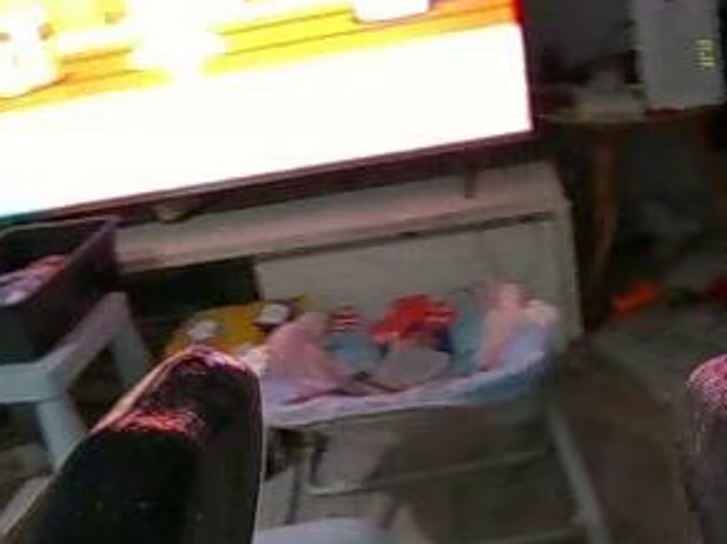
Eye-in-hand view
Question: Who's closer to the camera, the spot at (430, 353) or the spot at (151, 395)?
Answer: the spot at (151, 395)

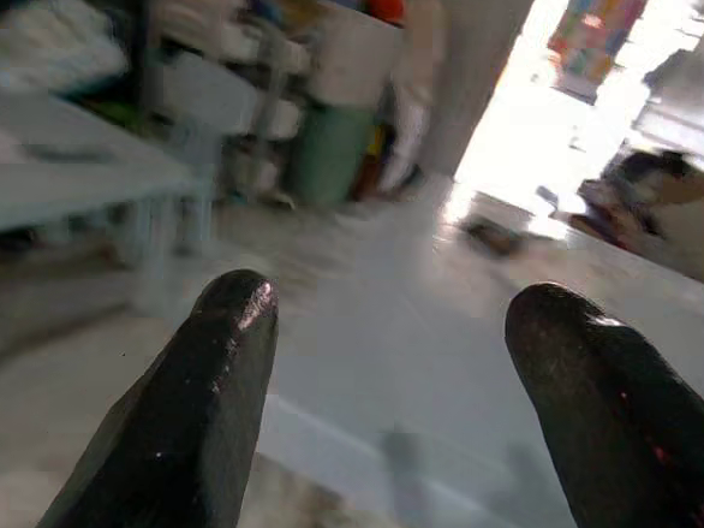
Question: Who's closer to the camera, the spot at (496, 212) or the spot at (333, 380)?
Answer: the spot at (333, 380)

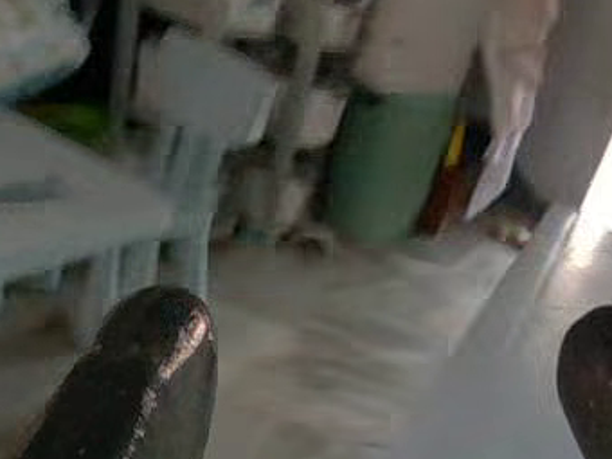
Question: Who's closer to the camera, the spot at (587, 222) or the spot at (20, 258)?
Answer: the spot at (587, 222)

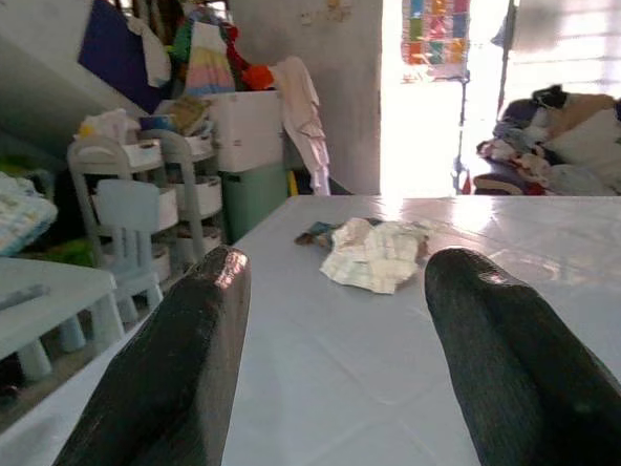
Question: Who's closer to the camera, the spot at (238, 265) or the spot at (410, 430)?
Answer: the spot at (238, 265)

